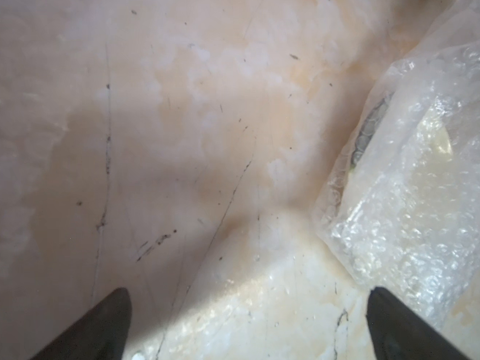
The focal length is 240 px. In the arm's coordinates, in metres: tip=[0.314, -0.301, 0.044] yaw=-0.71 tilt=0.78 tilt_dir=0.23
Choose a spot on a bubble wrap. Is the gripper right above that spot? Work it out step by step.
Bubble wrap: at (419, 207)
Going straight down, the gripper lands at: (217, 279)
Error right in the picture ≈ 0.131 m
Error up in the picture ≈ 0.032 m
Picture right, in the arm's axes = (cos(yaw), sin(yaw)) = (cos(-0.71), sin(-0.71)) = (0.758, -0.652)
Picture up, in the arm's axes = (-sin(yaw), cos(yaw)) = (0.652, 0.758)
Move = error right × picture right + error up × picture up = 0.131 × (0.758, -0.652) + 0.032 × (0.652, 0.758) = (0.120, -0.061) m
Goal = tip + move = (0.314, -0.301) + (0.120, -0.061) = (0.434, -0.362) m
Distance to move = √(0.120² + (-0.061)²) = 0.135 m
Lined up (within 0.02 m)? 0.135 ≥ 0.02, so no
